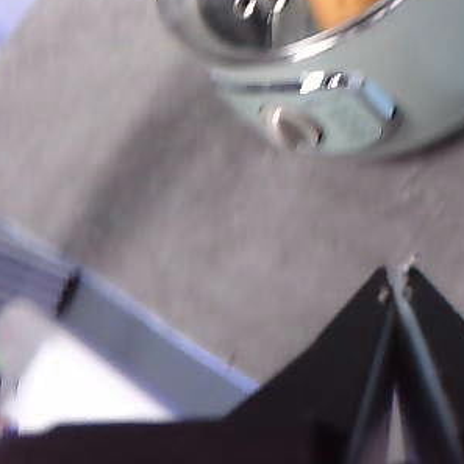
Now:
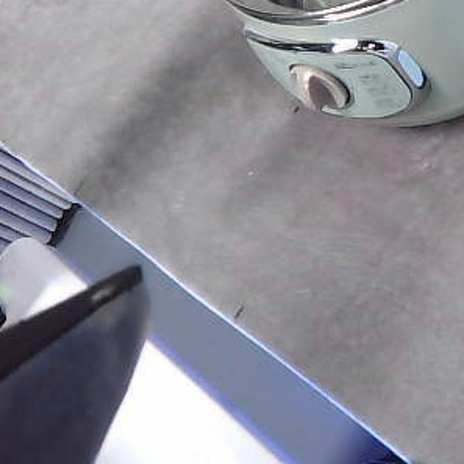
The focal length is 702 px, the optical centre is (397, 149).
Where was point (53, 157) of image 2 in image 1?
[40, 222]
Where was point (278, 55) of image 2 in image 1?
[246, 98]
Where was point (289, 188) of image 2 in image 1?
[274, 231]
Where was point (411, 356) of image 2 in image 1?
hidden
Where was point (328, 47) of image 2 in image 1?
[296, 86]
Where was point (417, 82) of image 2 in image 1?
[388, 111]
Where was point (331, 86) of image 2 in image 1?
[302, 124]
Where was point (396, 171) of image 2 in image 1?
[378, 203]
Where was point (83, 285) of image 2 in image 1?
[75, 350]
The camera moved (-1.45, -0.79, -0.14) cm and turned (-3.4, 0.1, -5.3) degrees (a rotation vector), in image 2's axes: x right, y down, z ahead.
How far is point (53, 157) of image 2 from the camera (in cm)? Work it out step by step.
Match in image 1: (40, 222)
Lens distortion: small
Corrected for the turn = (40, 222) rotated by (3.4, -0.1, 5.3) degrees = (36, 147)
Shift in x = 36 - 53 = -17 px
Pixels from centre = 36 - 397 = -361 px
Depth = (focal length * move right - pixels from centre * move ahead) / shift = (702 * (-1.45) - (-361) * (-0.14)) / (-17) = (-1017.9 - 50.54) / (-17) = -1068.44 / (-17) = 62.8 cm
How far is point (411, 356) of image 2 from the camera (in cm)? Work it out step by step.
Match in image 1: hidden, so can't triangulate
Estimated depth ~ 41.3 cm
